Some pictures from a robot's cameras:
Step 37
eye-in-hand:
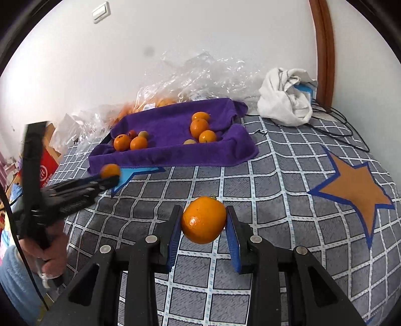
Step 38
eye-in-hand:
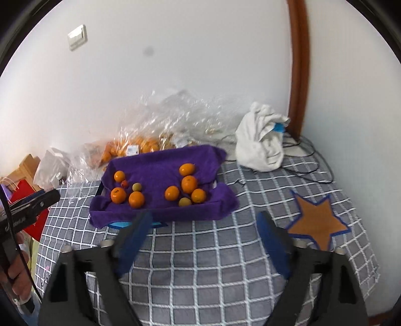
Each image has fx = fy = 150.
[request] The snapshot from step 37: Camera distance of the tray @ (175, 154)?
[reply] 25.1 centimetres
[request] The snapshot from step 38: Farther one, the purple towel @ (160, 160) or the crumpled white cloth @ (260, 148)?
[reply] the purple towel
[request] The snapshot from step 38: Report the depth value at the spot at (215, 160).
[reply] 39.4 centimetres
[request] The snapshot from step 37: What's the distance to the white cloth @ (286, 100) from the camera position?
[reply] 25.9 centimetres
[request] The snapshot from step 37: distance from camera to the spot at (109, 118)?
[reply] 44.0 centimetres
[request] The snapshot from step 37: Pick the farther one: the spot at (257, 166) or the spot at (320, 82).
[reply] the spot at (320, 82)
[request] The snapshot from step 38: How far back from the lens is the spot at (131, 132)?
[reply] 50.6 centimetres
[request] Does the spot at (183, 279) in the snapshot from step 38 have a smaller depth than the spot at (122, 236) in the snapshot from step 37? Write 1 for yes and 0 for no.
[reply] 0
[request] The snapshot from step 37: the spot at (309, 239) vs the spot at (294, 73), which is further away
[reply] the spot at (294, 73)
